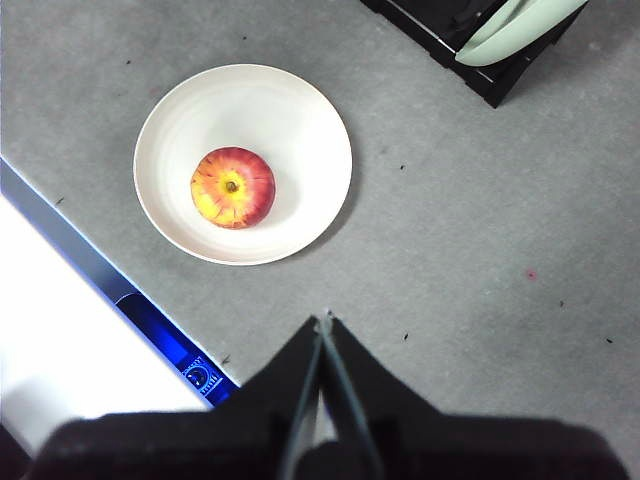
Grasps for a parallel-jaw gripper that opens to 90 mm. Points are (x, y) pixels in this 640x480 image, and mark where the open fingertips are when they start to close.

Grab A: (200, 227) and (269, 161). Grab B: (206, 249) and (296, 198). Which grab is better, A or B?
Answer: A

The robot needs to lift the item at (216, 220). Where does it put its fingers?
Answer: [[189, 217], [282, 172]]

